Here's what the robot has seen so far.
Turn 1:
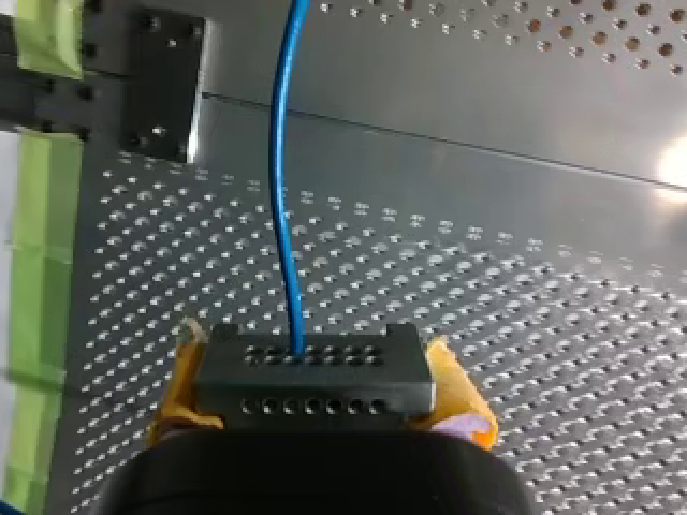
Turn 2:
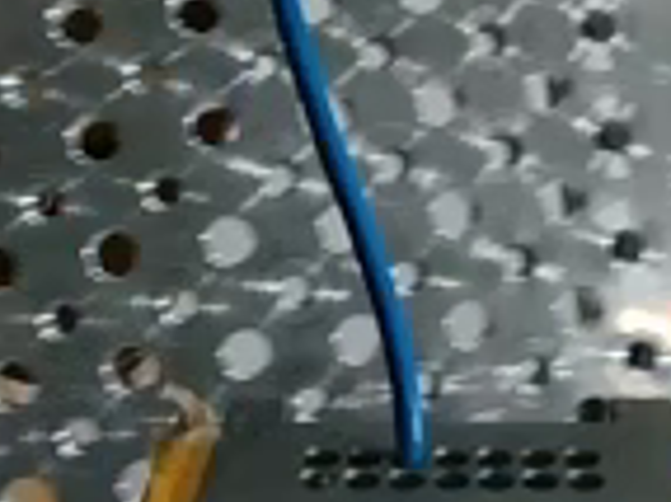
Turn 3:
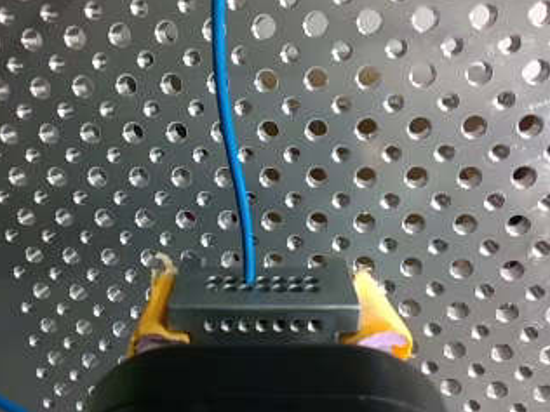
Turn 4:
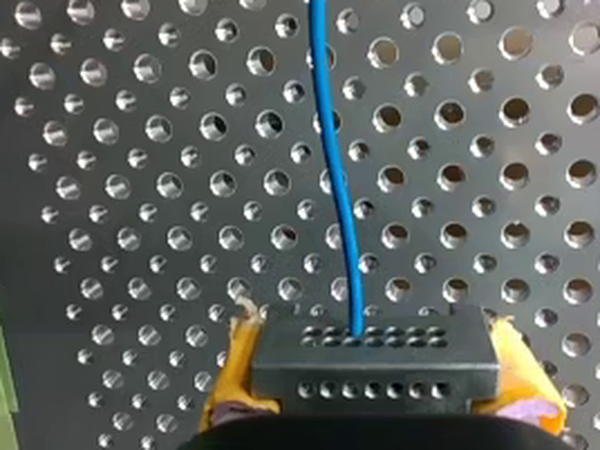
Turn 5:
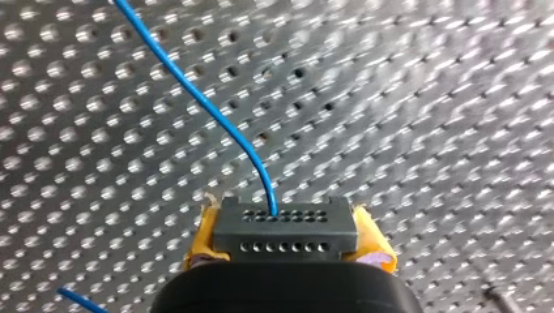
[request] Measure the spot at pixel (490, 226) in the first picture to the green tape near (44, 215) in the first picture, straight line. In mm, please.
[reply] 334 mm
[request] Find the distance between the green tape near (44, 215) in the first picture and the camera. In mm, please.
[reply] 490 mm
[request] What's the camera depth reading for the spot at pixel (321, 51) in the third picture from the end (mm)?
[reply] 206 mm
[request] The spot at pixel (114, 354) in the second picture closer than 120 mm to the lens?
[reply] no
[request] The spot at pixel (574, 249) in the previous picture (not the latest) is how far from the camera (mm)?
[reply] 213 mm
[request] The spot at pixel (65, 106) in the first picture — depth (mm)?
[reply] 466 mm
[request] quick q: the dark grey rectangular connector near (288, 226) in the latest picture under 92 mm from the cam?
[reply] no
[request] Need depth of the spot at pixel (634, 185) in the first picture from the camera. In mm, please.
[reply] 431 mm
